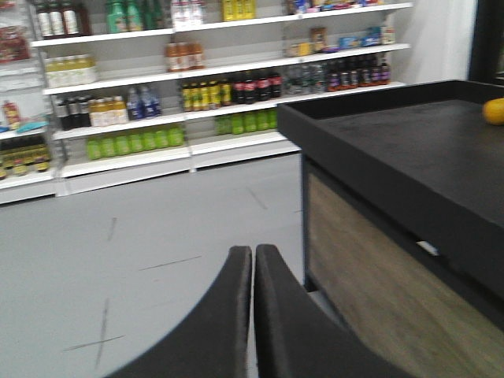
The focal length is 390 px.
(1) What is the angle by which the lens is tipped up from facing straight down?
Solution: 63°
